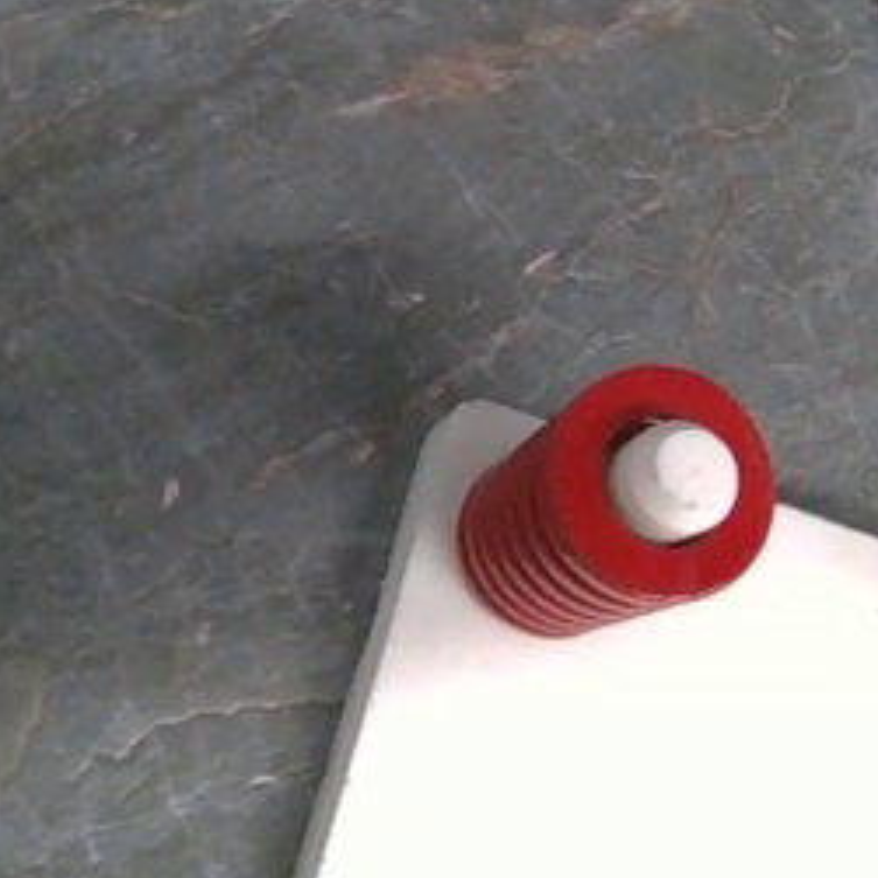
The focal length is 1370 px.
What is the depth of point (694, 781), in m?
0.214
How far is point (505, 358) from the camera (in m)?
0.244
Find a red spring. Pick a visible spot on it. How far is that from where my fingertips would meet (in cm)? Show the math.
Where the fingertips would meet: pixel (408, 850), depth ≈ 9.5 cm
Red spring: pixel (554, 557), depth ≈ 17.7 cm
Ahead = object depth - fingertip depth = 17.7 - 9.5 = 8.2 cm
Right of the fingertips ≈ 1.9 cm
Down from the fingertips ≈ -0.9 cm
Distance = √(ahead² + right² + down²) = √(8.2² + 1.9² + (-0.9)²) = 8.5 cm
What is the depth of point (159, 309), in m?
0.235
